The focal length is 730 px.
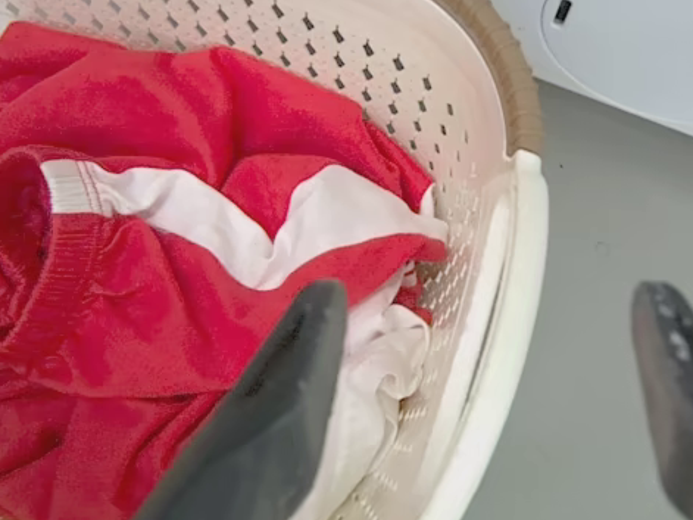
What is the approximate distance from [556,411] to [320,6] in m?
0.22

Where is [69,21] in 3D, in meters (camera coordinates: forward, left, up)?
(0.365, 0.128, 0.112)

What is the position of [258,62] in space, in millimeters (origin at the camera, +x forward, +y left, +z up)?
(339, 39, 89)

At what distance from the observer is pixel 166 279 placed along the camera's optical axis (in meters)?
0.32

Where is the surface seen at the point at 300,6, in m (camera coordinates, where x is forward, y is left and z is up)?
(0.299, 0.018, 0.102)

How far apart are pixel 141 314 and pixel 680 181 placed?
283 millimetres

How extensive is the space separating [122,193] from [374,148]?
0.352 ft

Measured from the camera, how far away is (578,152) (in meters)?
0.39

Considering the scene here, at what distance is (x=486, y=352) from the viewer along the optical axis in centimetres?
20.7

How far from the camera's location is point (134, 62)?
348 mm

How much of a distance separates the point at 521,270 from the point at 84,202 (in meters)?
0.19

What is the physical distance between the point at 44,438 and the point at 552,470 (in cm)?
22.5

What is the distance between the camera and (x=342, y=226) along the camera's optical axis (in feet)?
1.03

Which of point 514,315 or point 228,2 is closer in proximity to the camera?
point 514,315

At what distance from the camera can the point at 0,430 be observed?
1.062 ft

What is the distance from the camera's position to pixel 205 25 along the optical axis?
33.6 centimetres

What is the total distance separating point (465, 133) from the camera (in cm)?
27.5

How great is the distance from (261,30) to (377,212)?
0.303ft

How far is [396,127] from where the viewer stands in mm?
325

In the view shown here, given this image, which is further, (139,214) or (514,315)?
(139,214)
